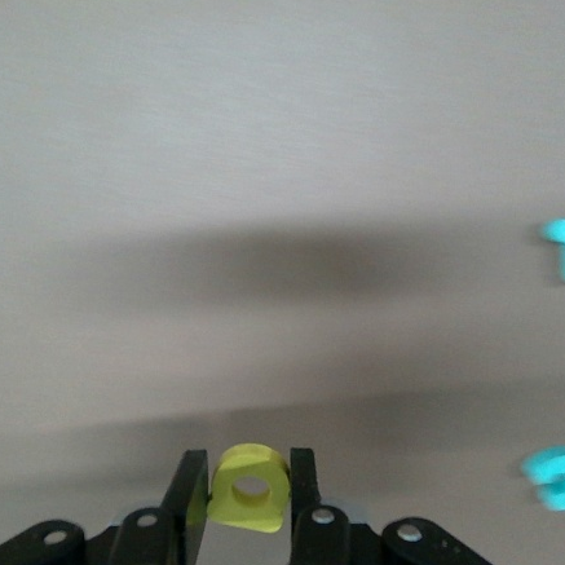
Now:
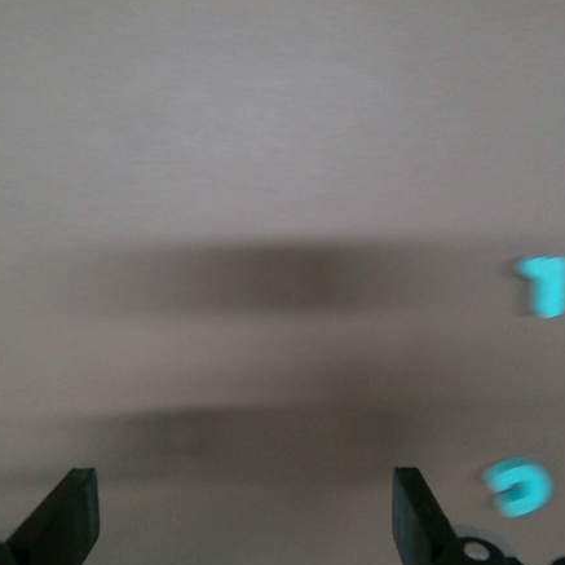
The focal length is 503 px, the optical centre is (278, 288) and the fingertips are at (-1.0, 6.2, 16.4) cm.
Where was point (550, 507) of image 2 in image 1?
out of view
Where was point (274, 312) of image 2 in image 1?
[276, 303]
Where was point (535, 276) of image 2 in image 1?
out of view
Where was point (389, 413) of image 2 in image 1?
[413, 405]
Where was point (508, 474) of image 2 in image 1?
[550, 465]
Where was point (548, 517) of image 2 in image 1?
out of view
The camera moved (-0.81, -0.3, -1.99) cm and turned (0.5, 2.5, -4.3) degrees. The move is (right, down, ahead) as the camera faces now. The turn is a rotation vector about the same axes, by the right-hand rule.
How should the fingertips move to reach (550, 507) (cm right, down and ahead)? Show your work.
Match in image 1: out of view, so can't triangulate
Depth: about 23.4 cm
Right of the camera: about 12.8 cm
Down from the camera: about 10.3 cm
From the fingertips = (right, down, depth) - fingertips = (12.8, 10.3, 23.4) - (-1.0, 6.2, 16.4) = (13.8, 4.1, 7.0) cm
Between the fingers? no
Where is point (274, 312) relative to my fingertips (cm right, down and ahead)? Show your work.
Match in image 1: (276, 303)
Lens distortion: small
Corrected for the turn = (276, 303) rotated by (-0.5, -2.5, 4.3) degrees = (253, 306)
Parallax in x = 253 - 274 = -21 px
Pixels from centre = 253 - 278 = -25 px
Depth = (focal length * move right - pixels from centre * move ahead) / parallax = (503 * (-0.81) - (-25) * (-1.99)) / (-21) = (-407.43 - 49.75) / (-21) = -457.18 / (-21) = 21.8 cm
Right of the camera = (x - centre x) * depth / focal length = (274 - 278) * 21.8 / 503 = -0.2 cm
Down from the camera = (y - centre y) * depth / focal length = (312 - 288) * 21.8 / 503 = 1.0 cm
From the fingertips = (right, down, depth) - fingertips = (-0.2, 1.0, 21.8) - (-1.0, 6.2, 16.4) = (0.8, -5.2, 5.4) cm
Between the fingers? no
